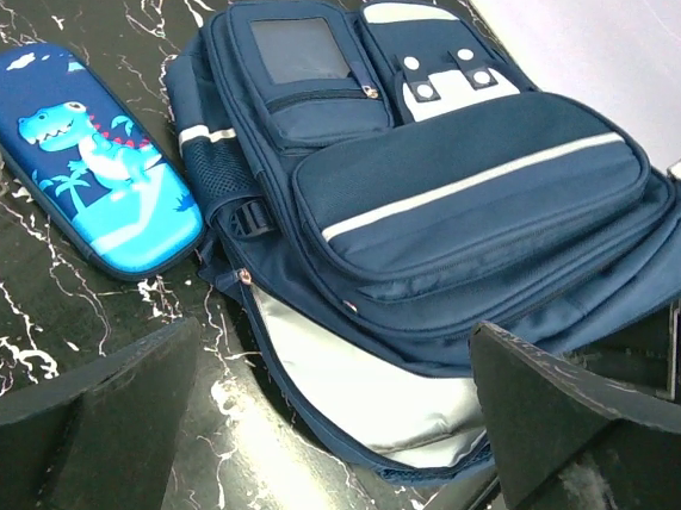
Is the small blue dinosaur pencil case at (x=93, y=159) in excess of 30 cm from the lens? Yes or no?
yes

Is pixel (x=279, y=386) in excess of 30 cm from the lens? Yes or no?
yes

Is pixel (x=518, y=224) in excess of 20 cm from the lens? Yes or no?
yes

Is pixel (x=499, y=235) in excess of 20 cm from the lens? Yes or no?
yes

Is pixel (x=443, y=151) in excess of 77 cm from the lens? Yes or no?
no

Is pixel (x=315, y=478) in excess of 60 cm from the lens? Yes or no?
no

